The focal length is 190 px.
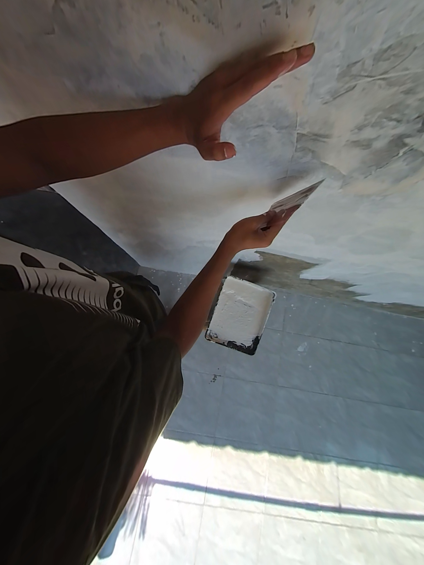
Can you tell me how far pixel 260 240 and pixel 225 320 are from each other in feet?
2.223

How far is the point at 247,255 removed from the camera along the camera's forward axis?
88.6 cm

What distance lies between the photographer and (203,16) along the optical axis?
199 mm

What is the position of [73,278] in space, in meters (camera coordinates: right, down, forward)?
(-0.193, -0.005, 0.258)

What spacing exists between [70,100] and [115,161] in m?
0.132

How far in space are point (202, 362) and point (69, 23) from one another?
1.421 meters

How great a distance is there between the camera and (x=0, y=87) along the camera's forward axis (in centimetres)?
30.8

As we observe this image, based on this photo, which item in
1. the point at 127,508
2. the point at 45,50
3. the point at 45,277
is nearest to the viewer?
the point at 45,277

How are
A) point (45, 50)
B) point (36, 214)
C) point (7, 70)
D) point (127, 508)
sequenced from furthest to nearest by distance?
point (36, 214) → point (127, 508) → point (7, 70) → point (45, 50)

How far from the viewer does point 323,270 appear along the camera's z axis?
0.869 metres

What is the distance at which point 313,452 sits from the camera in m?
1.235

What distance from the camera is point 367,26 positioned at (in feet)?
0.608

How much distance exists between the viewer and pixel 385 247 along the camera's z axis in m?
0.569

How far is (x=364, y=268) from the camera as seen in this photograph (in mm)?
743

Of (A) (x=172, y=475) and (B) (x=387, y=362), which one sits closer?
(A) (x=172, y=475)

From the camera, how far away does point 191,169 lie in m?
0.418

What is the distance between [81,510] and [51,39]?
1.669ft

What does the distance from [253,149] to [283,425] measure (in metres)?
1.609

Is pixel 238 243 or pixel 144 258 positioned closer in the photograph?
pixel 238 243

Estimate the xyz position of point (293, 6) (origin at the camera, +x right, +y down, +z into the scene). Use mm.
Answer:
(79, -269, 181)

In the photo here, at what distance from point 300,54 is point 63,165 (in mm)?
334

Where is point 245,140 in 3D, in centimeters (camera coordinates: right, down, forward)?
(5.9, -24.8, 32.6)

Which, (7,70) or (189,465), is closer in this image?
(7,70)
